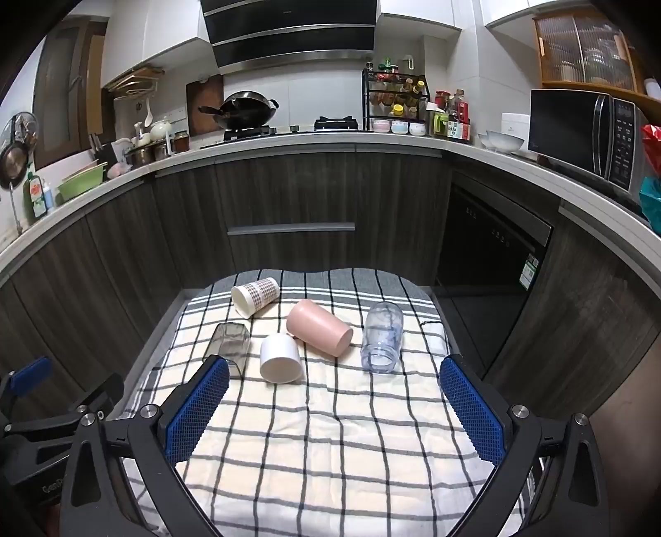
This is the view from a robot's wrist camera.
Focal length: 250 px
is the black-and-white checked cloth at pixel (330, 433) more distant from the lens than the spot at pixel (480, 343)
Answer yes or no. No.
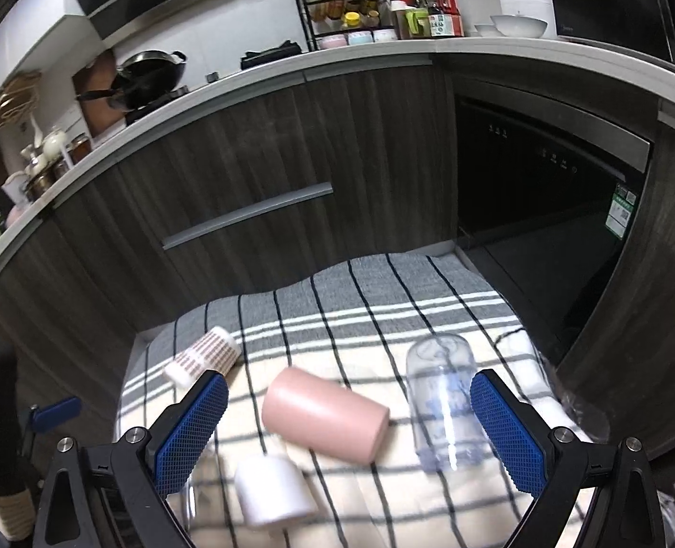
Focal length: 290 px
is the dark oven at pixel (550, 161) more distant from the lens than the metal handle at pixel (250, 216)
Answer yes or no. No.
